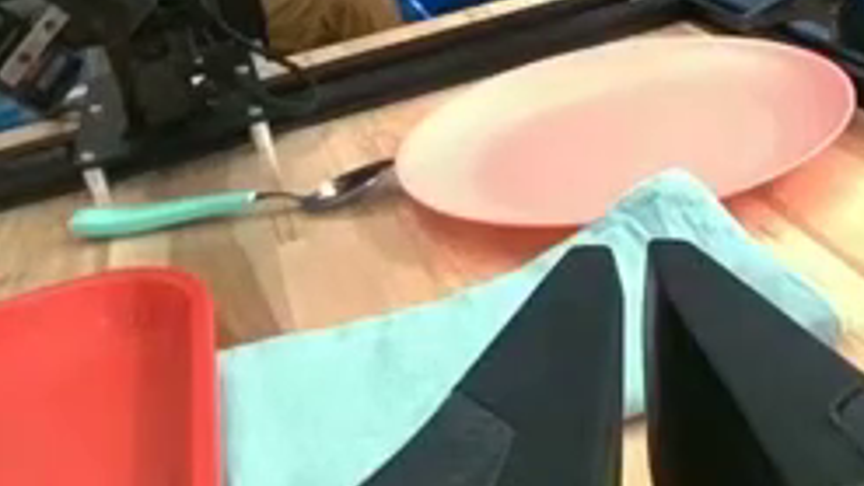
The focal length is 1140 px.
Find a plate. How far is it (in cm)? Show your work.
Location: (529, 155)
Opposite edges: (401, 172), (850, 84)
Size in pixels = √((850 - 401)² + (172 - 84)²) = 458 px
Real size ≈ 24.7 cm
Depth = focal length · real size / size in pixels = 1140 · 24.7 / 458 = 61.5 cm
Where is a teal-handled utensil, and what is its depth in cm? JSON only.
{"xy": [110, 218], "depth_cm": 64.7}
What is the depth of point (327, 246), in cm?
58.1
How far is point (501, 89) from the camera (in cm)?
72.6
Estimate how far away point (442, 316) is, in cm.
48.0
